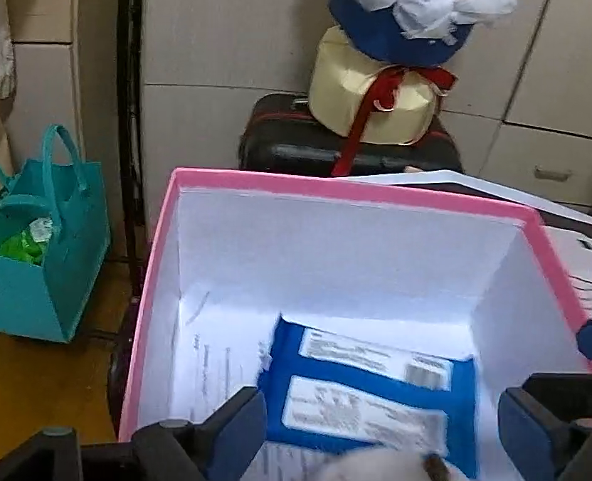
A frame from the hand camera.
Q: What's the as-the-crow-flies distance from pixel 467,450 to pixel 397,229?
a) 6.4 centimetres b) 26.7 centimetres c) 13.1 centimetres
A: c
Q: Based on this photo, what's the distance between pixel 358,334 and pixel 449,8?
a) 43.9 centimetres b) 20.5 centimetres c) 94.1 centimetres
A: a
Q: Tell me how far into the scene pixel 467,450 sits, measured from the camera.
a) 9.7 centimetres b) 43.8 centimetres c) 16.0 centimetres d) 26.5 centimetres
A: d
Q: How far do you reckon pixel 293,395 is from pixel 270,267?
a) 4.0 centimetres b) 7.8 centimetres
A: b
